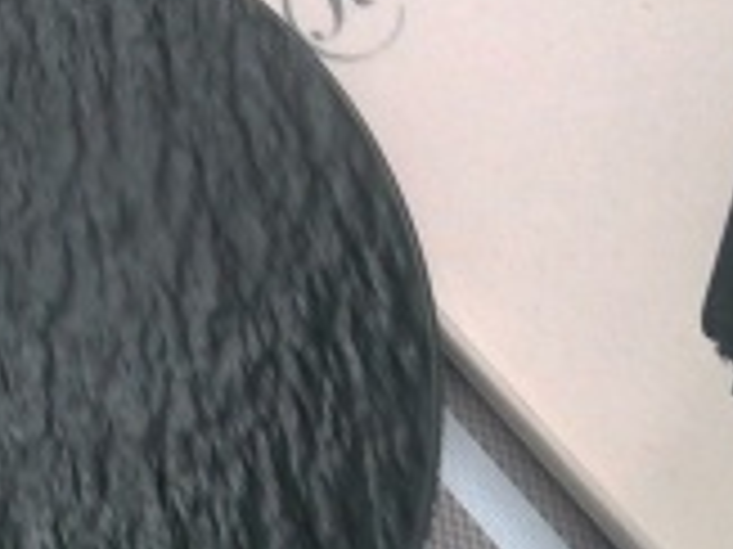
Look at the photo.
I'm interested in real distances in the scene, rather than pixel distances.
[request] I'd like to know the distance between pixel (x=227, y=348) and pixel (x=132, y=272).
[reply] approximately 0.023 m
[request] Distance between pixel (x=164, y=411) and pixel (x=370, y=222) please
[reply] approximately 0.053 m
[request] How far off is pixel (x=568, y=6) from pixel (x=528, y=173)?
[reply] approximately 0.051 m
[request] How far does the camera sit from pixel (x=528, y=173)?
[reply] approximately 0.228 m
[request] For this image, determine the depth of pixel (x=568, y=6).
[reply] approximately 0.251 m
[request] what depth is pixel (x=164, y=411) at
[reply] approximately 0.168 m
